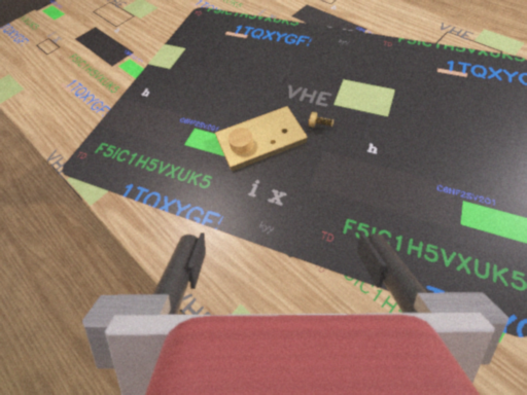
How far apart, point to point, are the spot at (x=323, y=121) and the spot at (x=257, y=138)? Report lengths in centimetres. 9.1
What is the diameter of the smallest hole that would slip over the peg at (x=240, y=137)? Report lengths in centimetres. 3.1
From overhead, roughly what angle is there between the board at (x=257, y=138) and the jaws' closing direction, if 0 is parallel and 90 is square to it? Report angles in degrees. 22
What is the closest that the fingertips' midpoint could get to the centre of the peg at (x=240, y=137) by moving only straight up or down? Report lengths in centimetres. 20.8
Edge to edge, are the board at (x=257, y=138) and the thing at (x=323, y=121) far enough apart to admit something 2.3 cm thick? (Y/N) N
